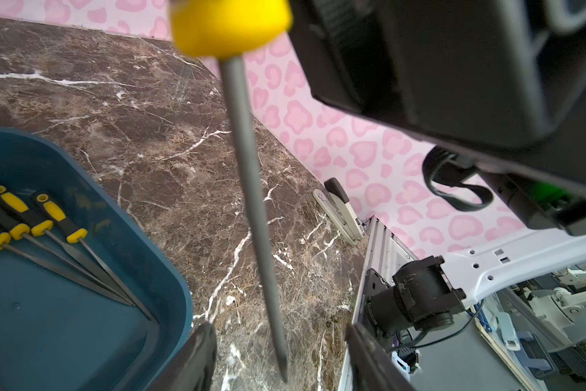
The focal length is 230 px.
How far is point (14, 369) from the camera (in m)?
0.172
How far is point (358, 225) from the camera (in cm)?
52.0
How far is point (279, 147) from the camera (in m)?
0.607
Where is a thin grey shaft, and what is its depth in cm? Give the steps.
Location: (104, 265)
Edge pixels: (79, 238), (156, 323)
Size in the image = sqrt((156 - 79)^2 + (323 - 238)^2) = 115 px
Physical size ≈ 11.3 cm
Depth = focal length * physical size / size in the image = 230 * 11.3 / 115 = 22.6 cm
